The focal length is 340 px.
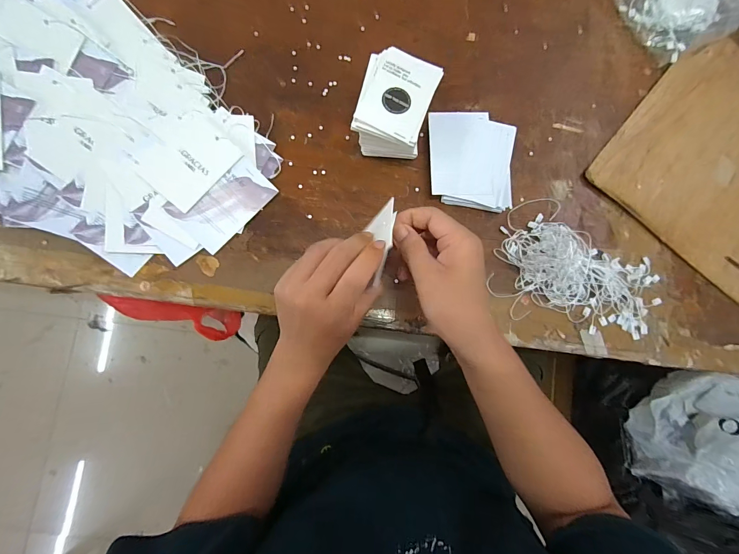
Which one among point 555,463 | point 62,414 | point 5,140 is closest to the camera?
point 555,463

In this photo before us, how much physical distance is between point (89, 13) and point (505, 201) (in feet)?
1.552

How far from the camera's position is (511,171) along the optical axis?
409 mm

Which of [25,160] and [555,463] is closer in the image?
[555,463]

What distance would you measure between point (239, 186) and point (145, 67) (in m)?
0.154

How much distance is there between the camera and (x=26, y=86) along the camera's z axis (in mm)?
328

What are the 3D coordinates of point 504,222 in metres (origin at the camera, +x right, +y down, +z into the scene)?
(0.156, -0.062, 0.395)

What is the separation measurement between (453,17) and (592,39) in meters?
0.182

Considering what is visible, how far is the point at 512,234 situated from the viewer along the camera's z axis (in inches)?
15.44

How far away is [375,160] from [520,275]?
0.213 metres

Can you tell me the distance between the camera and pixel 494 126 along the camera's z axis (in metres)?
0.397

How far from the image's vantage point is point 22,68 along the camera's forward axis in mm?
325

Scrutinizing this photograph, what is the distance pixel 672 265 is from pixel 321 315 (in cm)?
42.0

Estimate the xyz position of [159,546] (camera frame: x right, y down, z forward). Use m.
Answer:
(-0.180, 0.231, 0.293)

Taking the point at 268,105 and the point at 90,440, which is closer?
the point at 268,105

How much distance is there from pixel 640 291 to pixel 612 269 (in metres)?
0.043

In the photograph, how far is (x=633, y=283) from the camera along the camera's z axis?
393 mm

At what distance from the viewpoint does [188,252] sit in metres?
0.367

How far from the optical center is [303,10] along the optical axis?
42.7 cm

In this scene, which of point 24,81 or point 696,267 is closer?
point 24,81

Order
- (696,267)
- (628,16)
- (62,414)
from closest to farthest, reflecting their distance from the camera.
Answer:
(696,267)
(628,16)
(62,414)

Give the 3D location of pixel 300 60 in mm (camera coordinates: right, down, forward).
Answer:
(-84, -264, 418)

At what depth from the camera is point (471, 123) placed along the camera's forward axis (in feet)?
1.300
